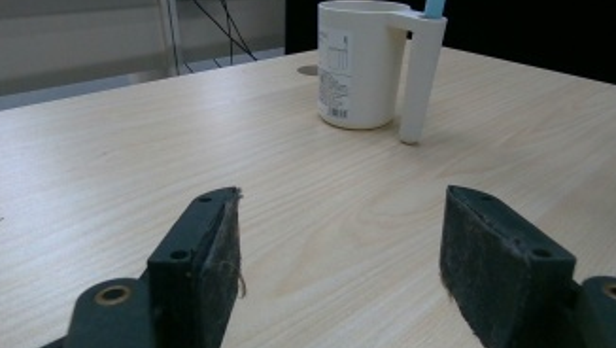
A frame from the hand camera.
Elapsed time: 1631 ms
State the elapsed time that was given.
The elapsed time given is 1631 ms.
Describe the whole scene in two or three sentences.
A light wood-grain table fills most of the view, with a white cup-like container with a handle and a printed label standing toward the back. Something light blue pokes up at the top of its handle. Two dark gripper fingers with worn, frayed inner surfaces reach in from the bottom, and behind the table are a greyish surface, some black cables and a dark area.
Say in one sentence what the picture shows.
The picture shows an open dark gripper over a pale wooden table with a white, handled container near the far side.
In three-dimensional space, how far apart are the surface at x=380, y=67 and the mug @ x=356, y=65? Roughly is fine. Reply in plain English.
Measured point to point, the surface at x=380, y=67 and the mug @ x=356, y=65 are 2 cm apart.
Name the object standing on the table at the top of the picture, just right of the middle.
It is a white mug-like container with a handle and a printed label.
